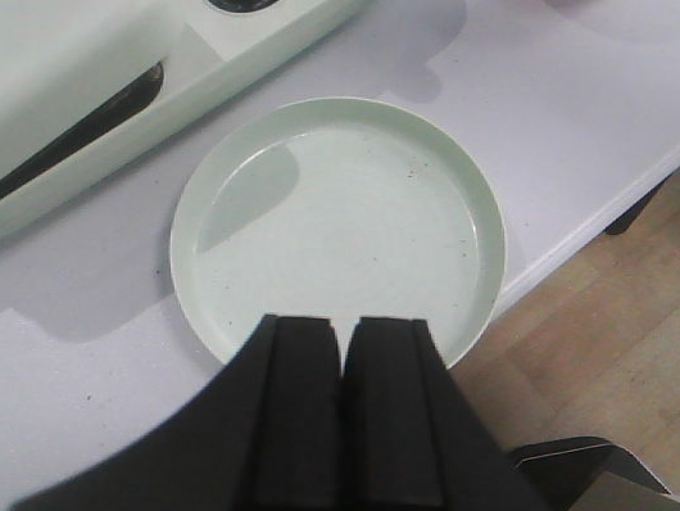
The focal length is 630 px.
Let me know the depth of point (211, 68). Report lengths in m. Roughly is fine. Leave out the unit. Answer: 0.34
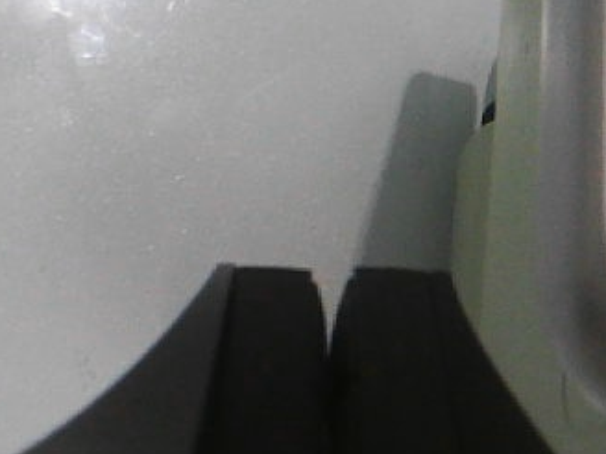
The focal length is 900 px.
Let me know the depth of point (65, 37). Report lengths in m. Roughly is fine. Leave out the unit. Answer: 0.34
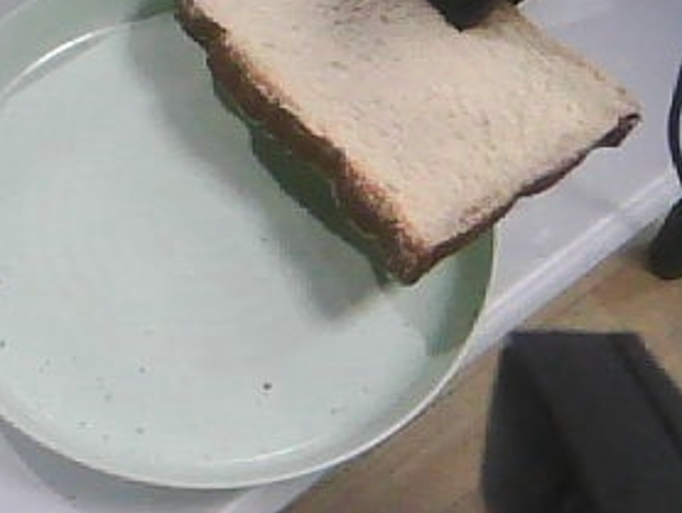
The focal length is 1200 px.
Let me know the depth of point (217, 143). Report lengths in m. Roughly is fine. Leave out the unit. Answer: 0.40
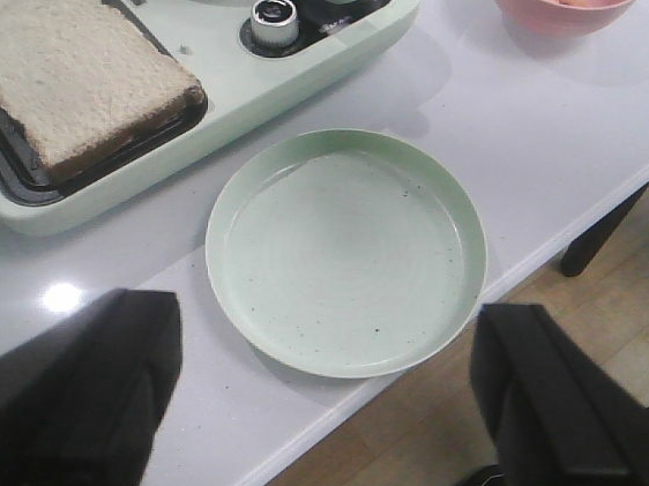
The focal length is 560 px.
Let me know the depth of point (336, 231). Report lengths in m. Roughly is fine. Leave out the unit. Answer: 0.40
